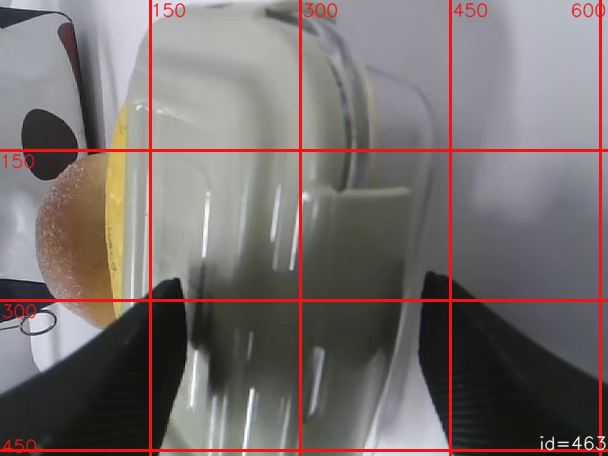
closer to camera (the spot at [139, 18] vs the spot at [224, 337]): The spot at [224, 337].
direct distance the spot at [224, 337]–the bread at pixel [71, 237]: 21.5 cm.
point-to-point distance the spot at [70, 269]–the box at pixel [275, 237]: 23.8 cm.
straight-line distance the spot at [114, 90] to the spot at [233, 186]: 28.7 cm.
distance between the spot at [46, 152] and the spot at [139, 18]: 13.7 cm.
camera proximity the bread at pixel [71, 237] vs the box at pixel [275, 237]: The box.
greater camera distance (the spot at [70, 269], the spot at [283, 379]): The spot at [70, 269].
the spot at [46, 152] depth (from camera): 35.6 cm.
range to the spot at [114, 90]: 34.2 cm.
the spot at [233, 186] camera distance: 9.7 cm.
